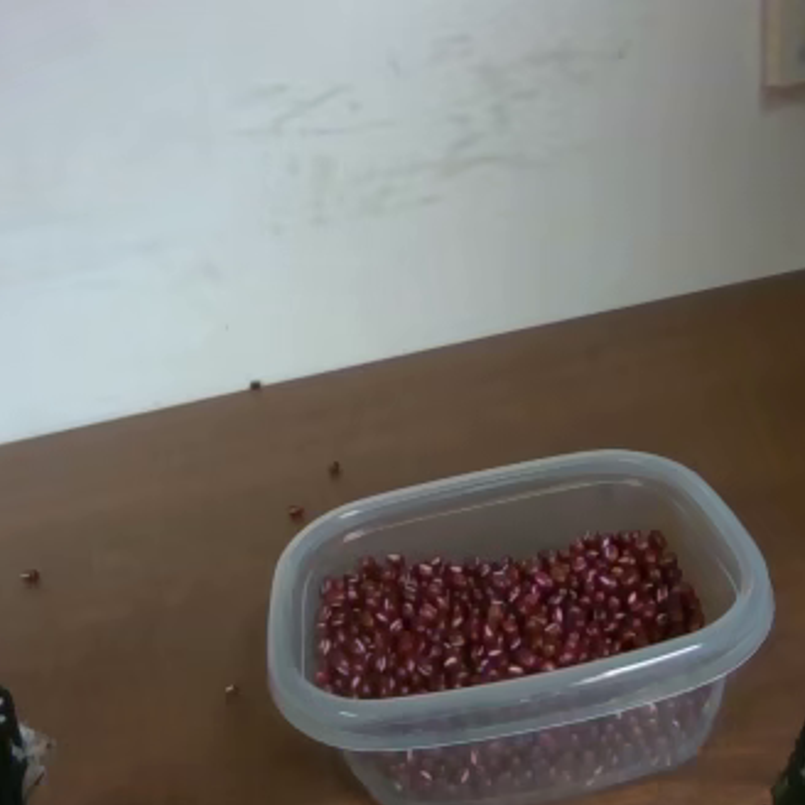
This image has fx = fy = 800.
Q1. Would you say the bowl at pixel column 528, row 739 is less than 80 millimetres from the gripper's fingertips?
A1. Nope

